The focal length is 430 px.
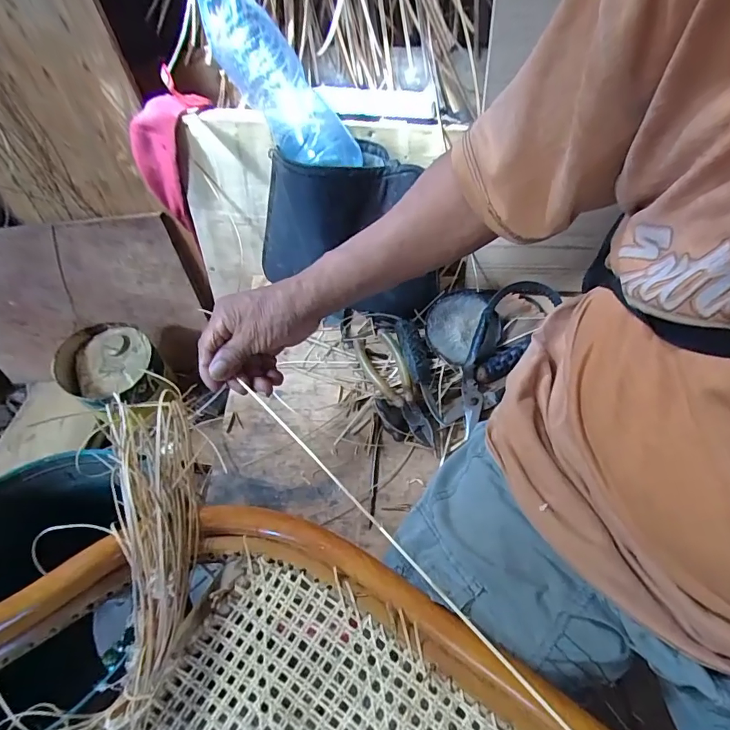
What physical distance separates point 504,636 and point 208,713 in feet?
0.808

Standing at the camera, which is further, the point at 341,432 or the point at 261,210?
the point at 261,210

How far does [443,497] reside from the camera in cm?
40.7

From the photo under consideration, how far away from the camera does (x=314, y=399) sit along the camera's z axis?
0.541 m

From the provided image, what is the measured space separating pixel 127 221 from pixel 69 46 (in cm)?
24.5

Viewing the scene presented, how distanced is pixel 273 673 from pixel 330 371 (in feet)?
1.065

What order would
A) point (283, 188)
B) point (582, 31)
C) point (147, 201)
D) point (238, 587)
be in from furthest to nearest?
point (147, 201) > point (283, 188) > point (238, 587) > point (582, 31)

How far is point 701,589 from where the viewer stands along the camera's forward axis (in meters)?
0.253

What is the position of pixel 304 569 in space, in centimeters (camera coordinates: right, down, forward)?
(-5.1, 17.8, 37.2)

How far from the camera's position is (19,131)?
0.742m

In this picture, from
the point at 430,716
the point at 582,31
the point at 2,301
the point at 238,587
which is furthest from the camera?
the point at 2,301

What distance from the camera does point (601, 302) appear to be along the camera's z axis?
31.6cm

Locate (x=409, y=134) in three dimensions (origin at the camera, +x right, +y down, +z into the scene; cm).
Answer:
(5.9, -29.0, 56.3)

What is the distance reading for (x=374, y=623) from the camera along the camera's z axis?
348mm

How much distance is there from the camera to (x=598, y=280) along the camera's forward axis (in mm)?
491

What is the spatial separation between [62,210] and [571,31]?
896 mm

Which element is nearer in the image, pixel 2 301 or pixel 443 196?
pixel 443 196

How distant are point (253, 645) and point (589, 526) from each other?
28.7cm

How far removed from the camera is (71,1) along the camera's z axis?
0.612 meters

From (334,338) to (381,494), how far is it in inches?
8.48

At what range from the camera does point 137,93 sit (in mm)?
686

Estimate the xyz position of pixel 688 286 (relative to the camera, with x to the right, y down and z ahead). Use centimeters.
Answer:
(15.6, -3.7, 20.0)
